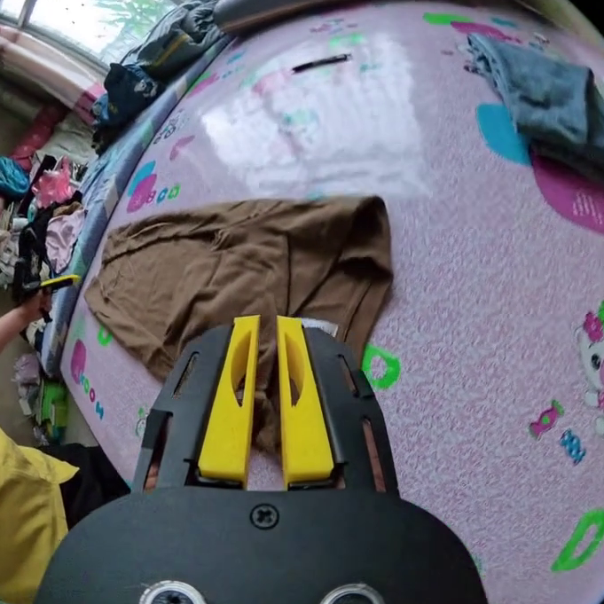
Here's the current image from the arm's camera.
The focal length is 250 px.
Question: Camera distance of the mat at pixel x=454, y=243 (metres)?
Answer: 0.245 m

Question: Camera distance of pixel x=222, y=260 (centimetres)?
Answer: 32.0 cm

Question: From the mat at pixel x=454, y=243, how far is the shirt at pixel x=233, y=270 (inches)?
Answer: 10.3 in

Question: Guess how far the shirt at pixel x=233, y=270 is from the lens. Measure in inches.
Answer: 12.1 in

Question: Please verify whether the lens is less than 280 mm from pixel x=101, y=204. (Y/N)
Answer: N

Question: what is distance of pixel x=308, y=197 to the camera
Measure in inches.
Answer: 13.2 in

